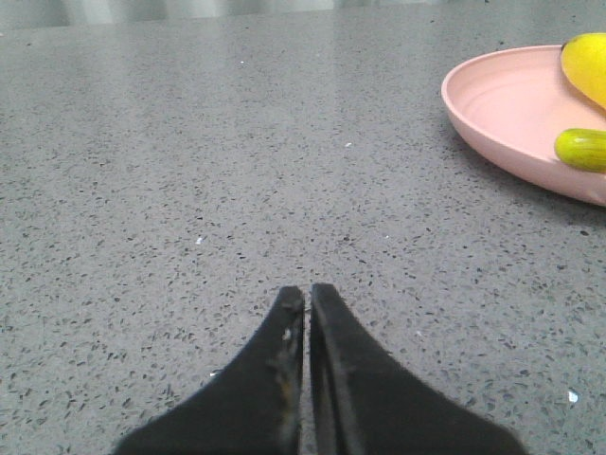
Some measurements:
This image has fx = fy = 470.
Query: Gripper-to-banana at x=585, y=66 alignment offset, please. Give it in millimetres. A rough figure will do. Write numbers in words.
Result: Right one hundred eighty-eight millimetres, up fifty-one millimetres
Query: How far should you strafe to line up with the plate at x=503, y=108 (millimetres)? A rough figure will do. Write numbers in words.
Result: Right one hundred thirty-eight millimetres
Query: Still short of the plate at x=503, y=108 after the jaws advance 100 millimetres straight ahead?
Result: Yep
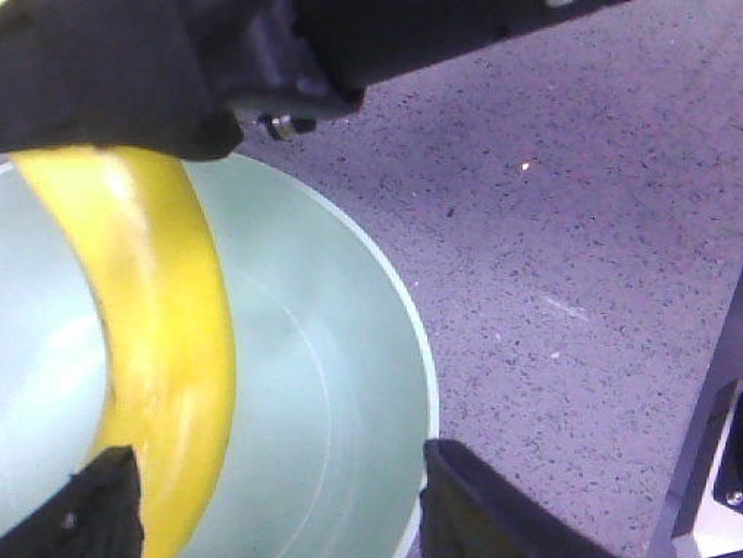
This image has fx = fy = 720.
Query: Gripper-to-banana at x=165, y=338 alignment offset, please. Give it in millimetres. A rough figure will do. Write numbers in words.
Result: Left twenty-seven millimetres, up six millimetres
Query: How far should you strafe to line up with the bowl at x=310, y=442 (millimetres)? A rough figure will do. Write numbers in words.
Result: Right fourteen millimetres
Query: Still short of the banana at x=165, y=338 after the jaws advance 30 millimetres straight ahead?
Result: Yep
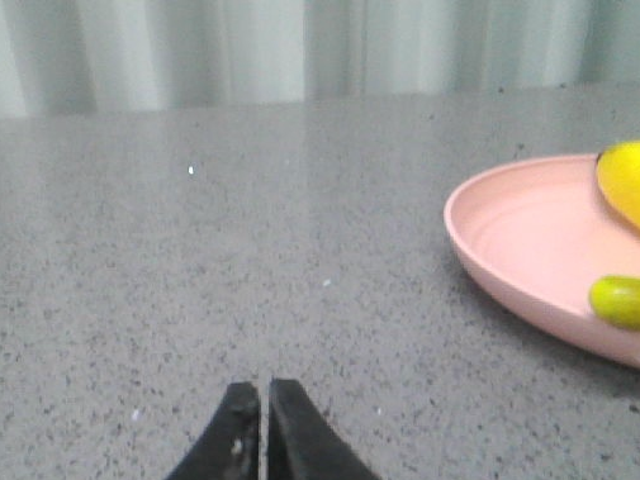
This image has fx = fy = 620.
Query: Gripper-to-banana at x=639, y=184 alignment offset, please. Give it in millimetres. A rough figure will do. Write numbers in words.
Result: Right one hundred ninety-six millimetres, up five millimetres
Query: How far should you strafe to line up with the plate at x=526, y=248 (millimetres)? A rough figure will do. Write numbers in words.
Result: Right one hundred forty millimetres
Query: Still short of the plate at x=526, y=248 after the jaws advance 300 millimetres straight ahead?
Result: Nope
